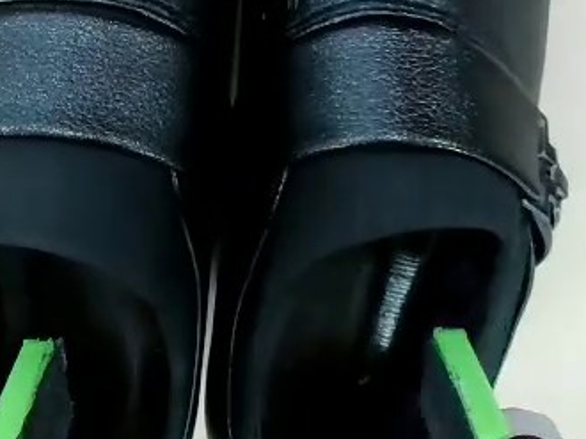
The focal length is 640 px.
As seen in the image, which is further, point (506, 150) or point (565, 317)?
point (565, 317)

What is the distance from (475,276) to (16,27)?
9.6 centimetres

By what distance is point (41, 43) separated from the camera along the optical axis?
95 millimetres

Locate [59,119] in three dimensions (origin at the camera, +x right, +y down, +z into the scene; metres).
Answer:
(-0.036, -0.015, 0.093)

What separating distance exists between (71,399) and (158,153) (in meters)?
0.067

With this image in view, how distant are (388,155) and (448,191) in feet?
0.038

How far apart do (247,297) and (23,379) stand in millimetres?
48

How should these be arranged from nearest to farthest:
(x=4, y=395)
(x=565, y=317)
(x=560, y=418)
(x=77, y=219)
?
(x=77, y=219) → (x=4, y=395) → (x=565, y=317) → (x=560, y=418)

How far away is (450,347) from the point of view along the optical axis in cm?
12.8

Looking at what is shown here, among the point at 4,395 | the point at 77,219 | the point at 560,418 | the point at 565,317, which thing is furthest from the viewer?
the point at 560,418

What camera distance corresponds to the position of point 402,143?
105mm

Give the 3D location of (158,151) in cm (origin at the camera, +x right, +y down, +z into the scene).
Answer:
(-2.1, -1.1, 10.1)

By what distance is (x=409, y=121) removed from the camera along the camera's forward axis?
0.106 metres

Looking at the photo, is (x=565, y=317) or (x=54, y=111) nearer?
(x=54, y=111)

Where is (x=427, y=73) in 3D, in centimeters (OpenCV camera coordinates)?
(2.4, -2.5, 11.0)

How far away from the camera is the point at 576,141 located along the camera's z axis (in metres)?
0.214

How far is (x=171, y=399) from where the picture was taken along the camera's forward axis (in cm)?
12.3

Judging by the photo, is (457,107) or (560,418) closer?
(457,107)

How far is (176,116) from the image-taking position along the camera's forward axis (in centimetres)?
10.4

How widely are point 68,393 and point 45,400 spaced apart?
0.015 m

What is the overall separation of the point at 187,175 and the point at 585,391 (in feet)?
0.772

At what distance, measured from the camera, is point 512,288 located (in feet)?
0.411

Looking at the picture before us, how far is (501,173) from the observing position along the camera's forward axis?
0.358ft
